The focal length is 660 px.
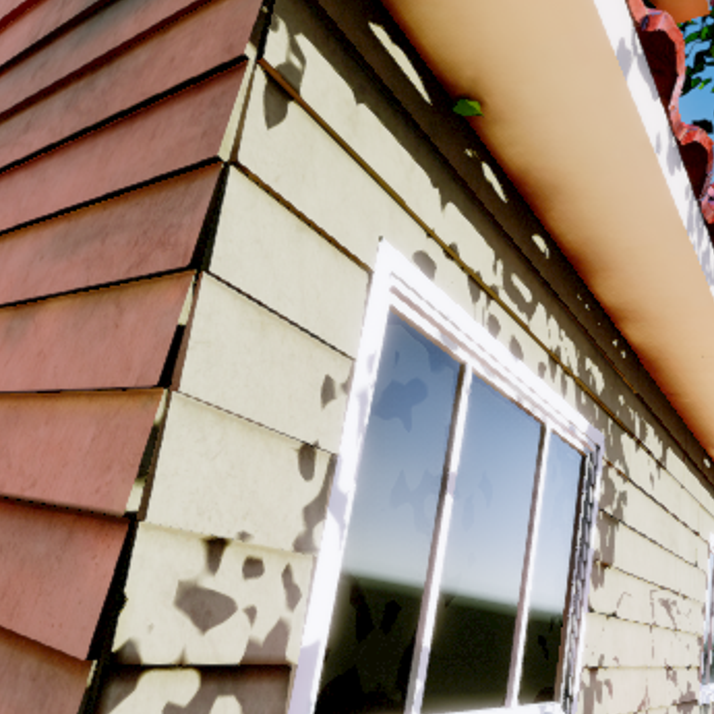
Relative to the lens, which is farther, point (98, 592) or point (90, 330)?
point (90, 330)

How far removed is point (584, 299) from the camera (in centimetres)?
310

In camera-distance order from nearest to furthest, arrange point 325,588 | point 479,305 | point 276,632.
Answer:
1. point 276,632
2. point 325,588
3. point 479,305

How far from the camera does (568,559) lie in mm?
2989

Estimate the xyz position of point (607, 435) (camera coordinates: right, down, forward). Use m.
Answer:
(1.28, 0.42, 3.32)

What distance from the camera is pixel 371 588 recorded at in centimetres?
180

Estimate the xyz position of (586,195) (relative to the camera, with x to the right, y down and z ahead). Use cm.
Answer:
(84, -57, 248)

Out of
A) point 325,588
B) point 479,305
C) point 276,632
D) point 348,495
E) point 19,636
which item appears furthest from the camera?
point 479,305

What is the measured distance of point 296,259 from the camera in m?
1.56

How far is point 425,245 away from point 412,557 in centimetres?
94

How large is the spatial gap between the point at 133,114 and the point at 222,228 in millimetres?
591

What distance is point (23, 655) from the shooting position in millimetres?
1233

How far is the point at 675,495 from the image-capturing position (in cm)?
448

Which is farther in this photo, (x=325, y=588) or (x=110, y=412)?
(x=325, y=588)

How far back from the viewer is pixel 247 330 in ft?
4.68

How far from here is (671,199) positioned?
7.90ft

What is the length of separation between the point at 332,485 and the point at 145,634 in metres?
0.57

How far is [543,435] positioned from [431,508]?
896mm

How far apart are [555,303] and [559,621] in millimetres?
1431

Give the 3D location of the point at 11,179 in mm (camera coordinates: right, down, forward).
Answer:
(-1059, -531, 2124)

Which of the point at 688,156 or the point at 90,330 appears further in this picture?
the point at 688,156

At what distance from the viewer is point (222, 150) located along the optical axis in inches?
56.1

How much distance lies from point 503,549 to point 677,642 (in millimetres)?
2957
